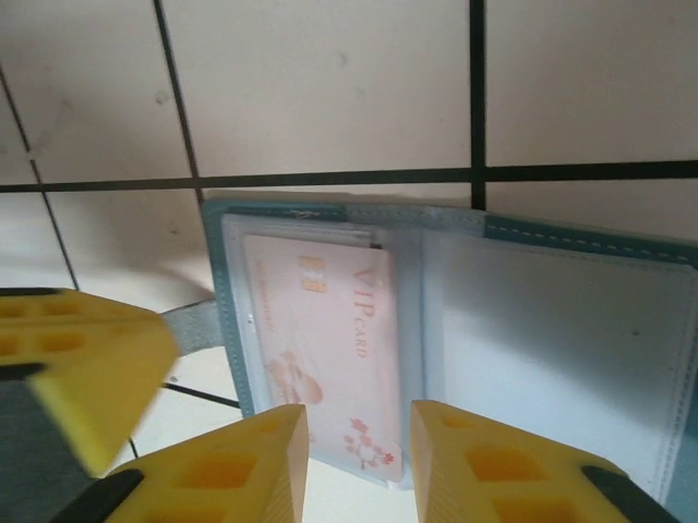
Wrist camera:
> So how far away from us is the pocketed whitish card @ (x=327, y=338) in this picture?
Maybe 14.0 cm.
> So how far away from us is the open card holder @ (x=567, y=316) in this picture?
Maybe 11.5 cm.
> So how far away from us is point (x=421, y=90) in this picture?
Maybe 11.1 cm.
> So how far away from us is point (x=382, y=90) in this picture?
Maybe 11.5 cm.
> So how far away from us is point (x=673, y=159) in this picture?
Maybe 9.3 cm.
